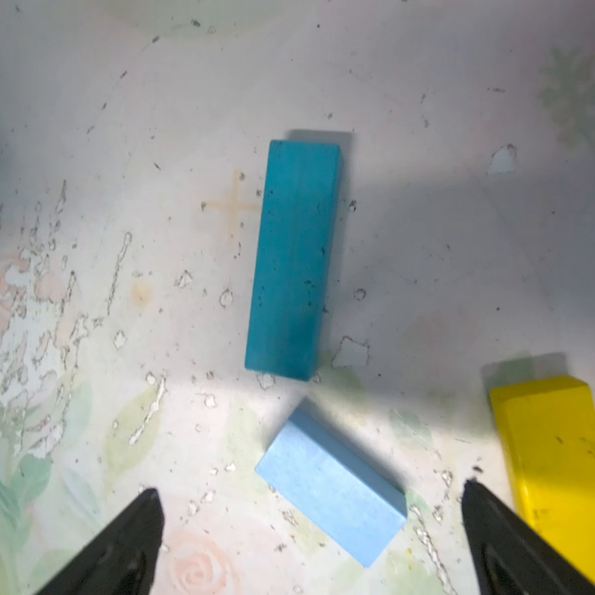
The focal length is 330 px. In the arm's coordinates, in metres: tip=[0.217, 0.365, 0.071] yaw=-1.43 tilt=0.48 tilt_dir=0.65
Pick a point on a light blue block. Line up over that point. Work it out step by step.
Light blue block: pixel (330, 489)
Where the gripper would land: (342, 418)
Error right in the image ≈ -0.004 m
Error up in the image ≈ -0.025 m
Image right, in the arm's axes = (cos(yaw), sin(yaw)) = (cos(-1.43), sin(-1.43)) = (0.140, -0.990)
Image up, in the arm's axes = (-sin(yaw), cos(yaw)) = (0.990, 0.140)
Move = error right * image right + error up * image up = -0.004 * (0.140, -0.990) + (-0.025) * (0.990, 0.140) = (-0.025, 0.000) m
Goal = tip + move = (0.217, 0.365) + (-0.025, 0.000) = (0.192, 0.365) m
Length of the move = sqrt((-0.025)^2 + 0.000^2) = 0.025 m
Lined up before moving (within 0.02 m)? 0.025 >= 0.02, so no
